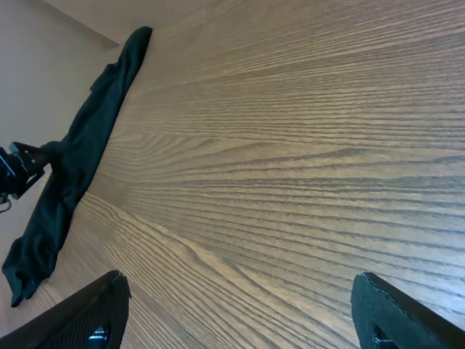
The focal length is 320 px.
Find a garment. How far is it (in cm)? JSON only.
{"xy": [30, 262], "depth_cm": 56.5}
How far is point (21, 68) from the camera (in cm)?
76.8
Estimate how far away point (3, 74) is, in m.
0.745
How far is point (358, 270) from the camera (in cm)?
21.0
